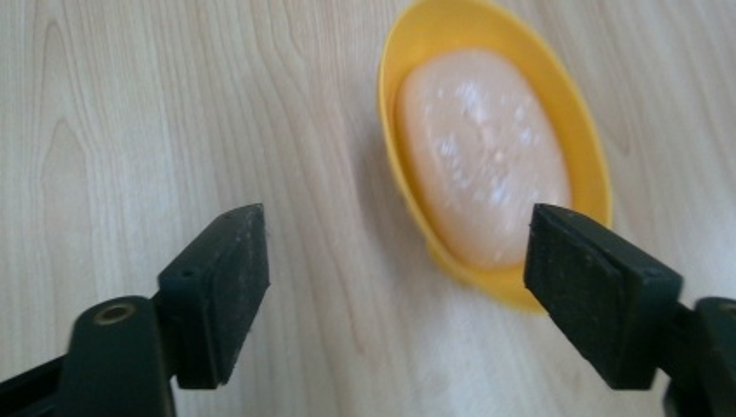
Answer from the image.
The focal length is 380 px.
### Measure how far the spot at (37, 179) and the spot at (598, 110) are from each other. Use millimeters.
295

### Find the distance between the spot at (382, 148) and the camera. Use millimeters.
197

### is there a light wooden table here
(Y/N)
Y

